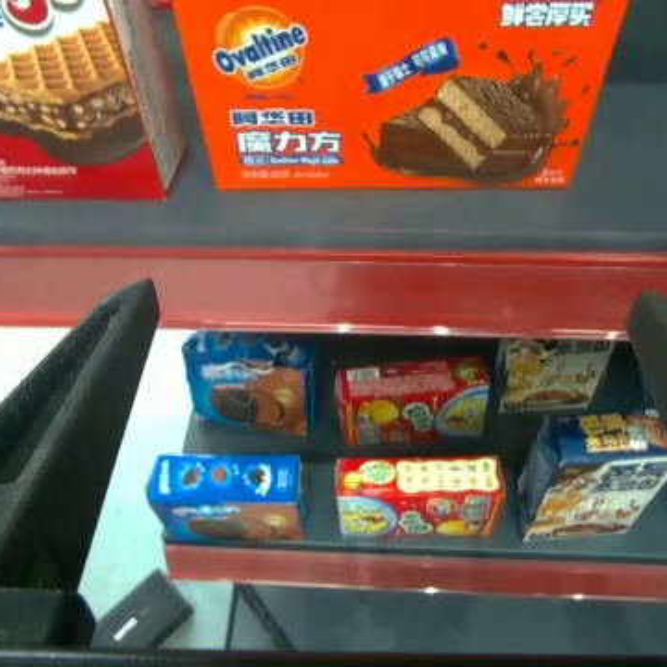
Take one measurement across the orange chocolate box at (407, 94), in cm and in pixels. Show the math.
Actual size ≈ 16.6 cm
Opposite edges: (195, 94), (597, 94)
Apparent size = 597 − 195 = 402 px
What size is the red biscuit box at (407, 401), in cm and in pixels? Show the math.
Actual size ≈ 14.1 cm
Opposite edges: (338, 406), (486, 396)
Apparent size = √((486 − 338)² + (406 − 396)²) = 148 px
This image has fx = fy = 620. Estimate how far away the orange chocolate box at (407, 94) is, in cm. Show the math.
Distance = focal length × actual size / apparent size = 620 × 16.6 / 402 = 25.6 cm
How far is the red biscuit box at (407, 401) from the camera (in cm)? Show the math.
Distance = focal length × actual size / apparent size = 620 × 14.1 / 148 = 59.1 cm
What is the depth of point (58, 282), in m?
0.28
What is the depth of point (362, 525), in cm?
57.4
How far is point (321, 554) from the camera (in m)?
0.57
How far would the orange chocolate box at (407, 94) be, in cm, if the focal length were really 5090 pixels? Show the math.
Distance = focal length × actual size / apparent size = 5090 × 16.6 / 402 = 210.2 cm
